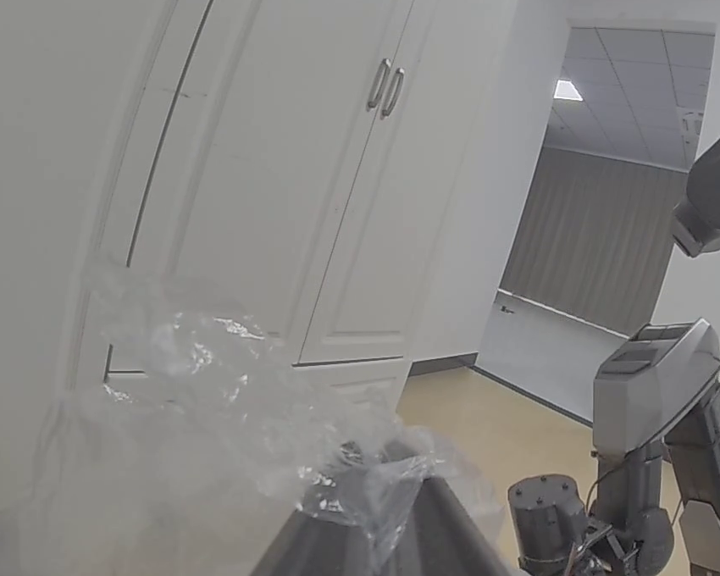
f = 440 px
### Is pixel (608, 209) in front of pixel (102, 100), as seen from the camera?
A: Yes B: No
B

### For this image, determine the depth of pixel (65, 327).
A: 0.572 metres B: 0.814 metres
A

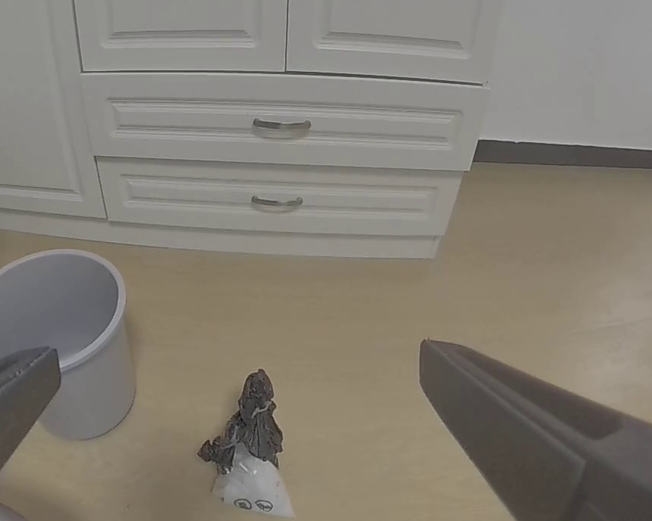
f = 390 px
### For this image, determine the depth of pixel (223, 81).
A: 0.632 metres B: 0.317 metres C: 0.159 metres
A

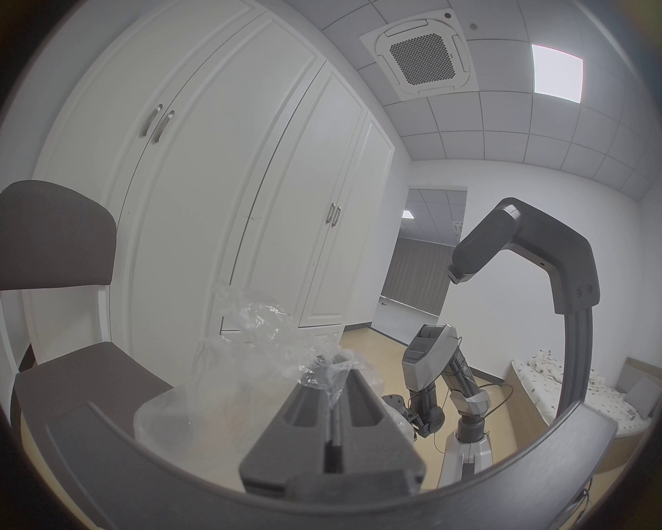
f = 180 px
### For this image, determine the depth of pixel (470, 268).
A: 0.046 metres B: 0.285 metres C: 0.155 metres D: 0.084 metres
C

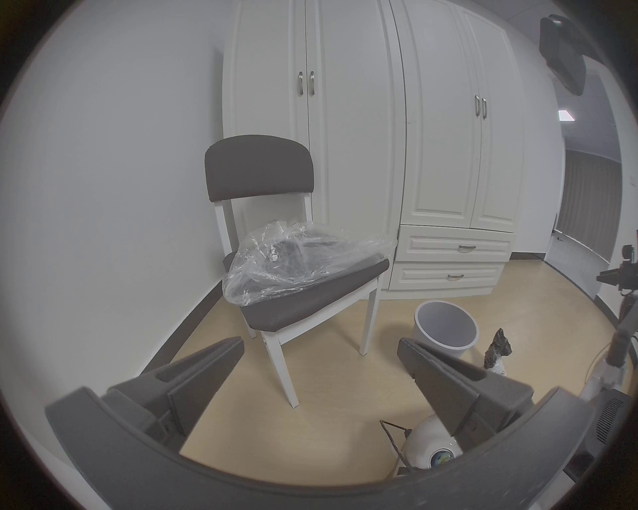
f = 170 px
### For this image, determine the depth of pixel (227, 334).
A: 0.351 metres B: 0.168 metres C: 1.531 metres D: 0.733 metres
D

